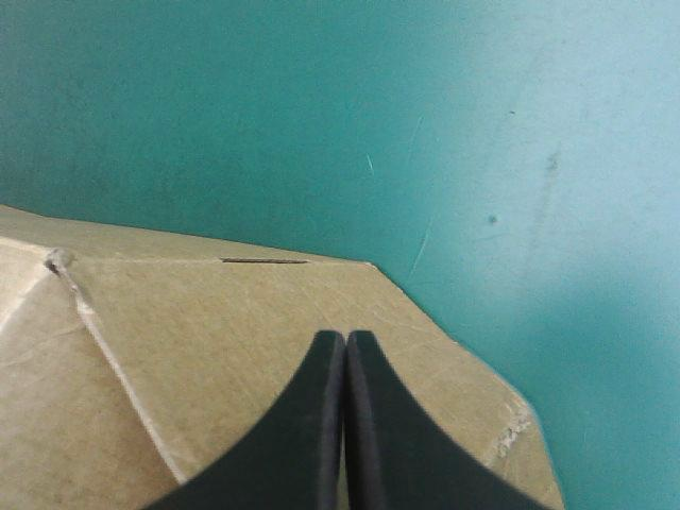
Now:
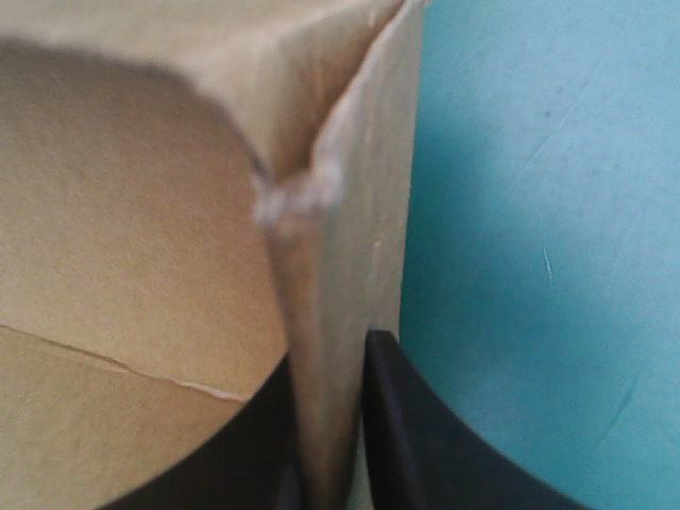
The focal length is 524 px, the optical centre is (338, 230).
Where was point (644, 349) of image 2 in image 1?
[429, 220]
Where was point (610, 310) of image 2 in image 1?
[408, 199]
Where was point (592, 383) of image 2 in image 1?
[402, 250]
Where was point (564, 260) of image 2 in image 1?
[379, 171]
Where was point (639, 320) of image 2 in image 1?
[424, 201]
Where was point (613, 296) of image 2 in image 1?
[408, 189]
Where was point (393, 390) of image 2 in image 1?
on the gripper
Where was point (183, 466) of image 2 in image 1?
on the gripper
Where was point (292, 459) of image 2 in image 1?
on the gripper
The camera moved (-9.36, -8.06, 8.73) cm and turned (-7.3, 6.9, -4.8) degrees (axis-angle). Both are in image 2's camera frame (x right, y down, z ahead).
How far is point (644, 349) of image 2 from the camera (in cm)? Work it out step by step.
In image 1: (429, 220)
Lens distortion: small
Without the rotation = (429, 220) rotated by (7.3, -6.9, 4.8) degrees = (369, 158)
Shift in x = 369 - 644 = -275 px
Pixels from centre = 369 - 338 = 31 px
Depth = (focal length * move right - pixels from centre * move ahead) / shift = (524 * (-9.36) - 31 * 8.73) / (-275) = (-4904.64 - 270.63) / (-275) = -5175.27 / (-275) = 18.8 cm
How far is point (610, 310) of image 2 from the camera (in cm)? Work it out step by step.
In image 1: (408, 199)
Lens distortion: small
Without the rotation = (408, 199) rotated by (7.3, -6.9, 4.8) degrees = (350, 135)
Shift in x = 350 - 610 = -260 px
Pixels from centre = 350 - 338 = 12 px
Depth = (focal length * move right - pixels from centre * move ahead) / shift = (524 * (-9.36) - 12 * 8.73) / (-260) = (-4904.64 - 104.76) / (-260) = -5009.4 / (-260) = 19.3 cm
